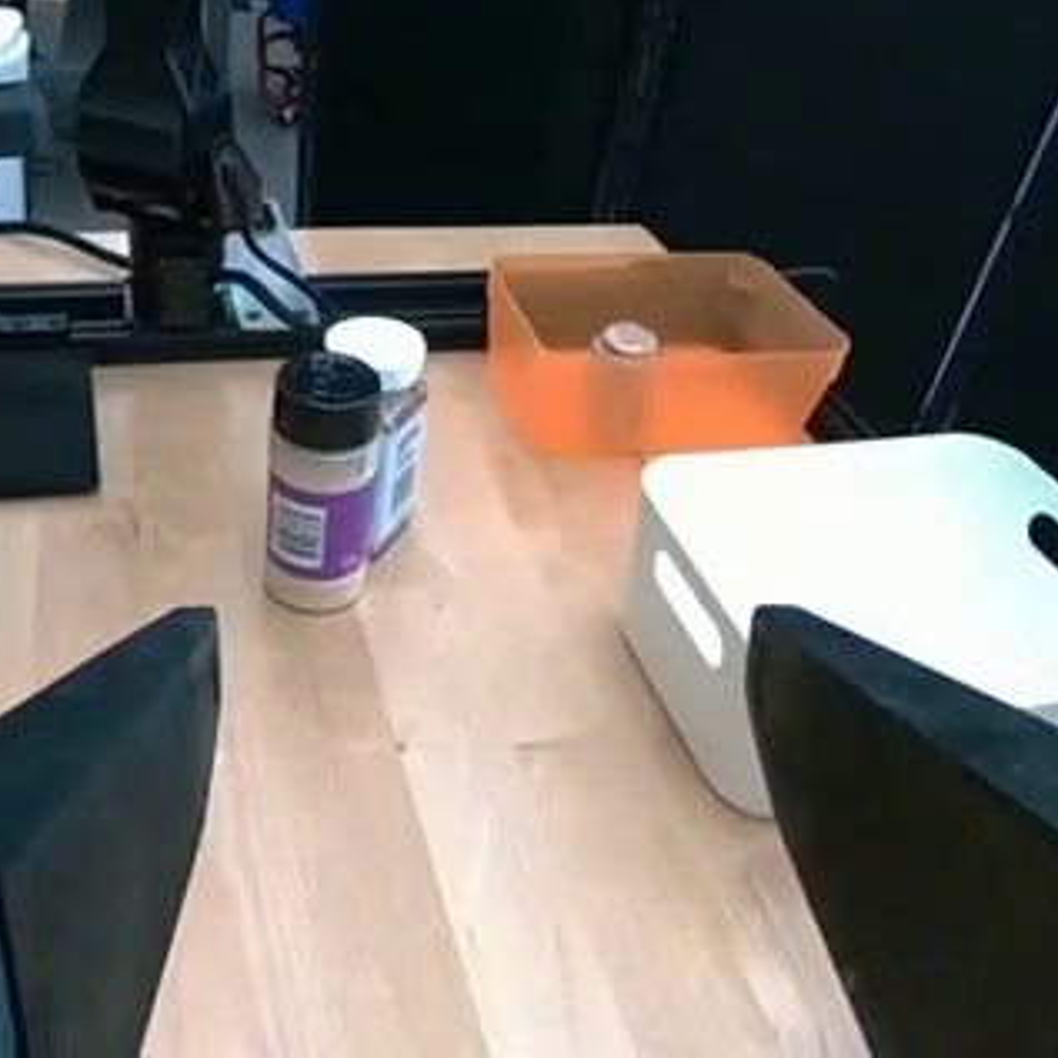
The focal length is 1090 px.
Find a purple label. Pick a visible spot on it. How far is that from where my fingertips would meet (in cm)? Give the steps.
Where the fingertips would meet: at (488, 646), depth ≈ 10.9 cm
Purple label: at (318, 529), depth ≈ 46.3 cm
Forward = object depth - fingertip depth = 46.3 - 10.9 = 35.4 cm
Right of the fingertips ≈ -3.8 cm
Down from the fingertips ≈ 1.0 cm
Total distance = √(forward² + right² + down²) = √(35.4² + (-3.8)² + 1.0²) = 35.6 cm
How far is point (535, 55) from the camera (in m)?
1.303
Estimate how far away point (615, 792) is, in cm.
42.3
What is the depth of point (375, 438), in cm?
44.9
